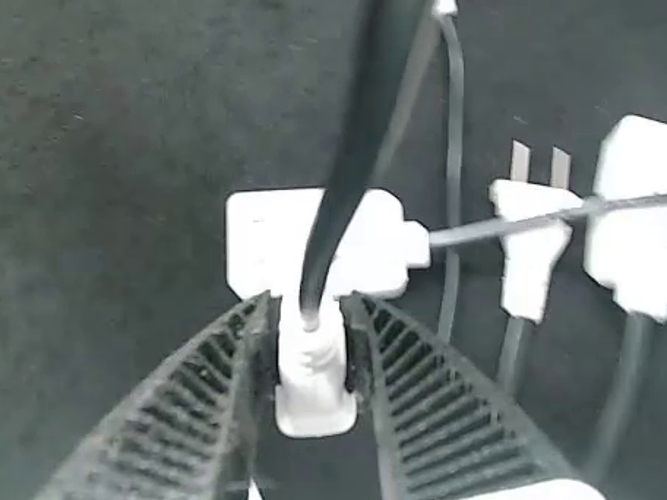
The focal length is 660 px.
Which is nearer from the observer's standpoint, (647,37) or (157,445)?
(157,445)

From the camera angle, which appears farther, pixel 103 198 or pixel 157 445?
pixel 103 198

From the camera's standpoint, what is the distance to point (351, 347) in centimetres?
12.3

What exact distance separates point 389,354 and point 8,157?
159mm

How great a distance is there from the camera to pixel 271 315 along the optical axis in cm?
12.6

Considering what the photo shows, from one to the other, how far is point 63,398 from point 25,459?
0.019 m

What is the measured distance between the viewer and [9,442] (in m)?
0.195

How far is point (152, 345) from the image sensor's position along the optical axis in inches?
7.90

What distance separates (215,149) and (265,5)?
2.18 inches

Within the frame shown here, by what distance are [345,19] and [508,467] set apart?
0.176m

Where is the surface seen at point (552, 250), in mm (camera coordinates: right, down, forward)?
(67, 0, 201)

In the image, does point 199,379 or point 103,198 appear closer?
point 199,379

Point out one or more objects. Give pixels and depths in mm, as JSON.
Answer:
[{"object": "small white plug", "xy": [309, 391], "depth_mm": 125}]

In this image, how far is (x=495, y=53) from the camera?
222 millimetres

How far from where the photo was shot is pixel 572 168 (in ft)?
0.697

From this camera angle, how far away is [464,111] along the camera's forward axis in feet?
0.713

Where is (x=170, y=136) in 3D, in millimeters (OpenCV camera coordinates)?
(-53, -37, 215)

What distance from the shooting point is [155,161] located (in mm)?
213
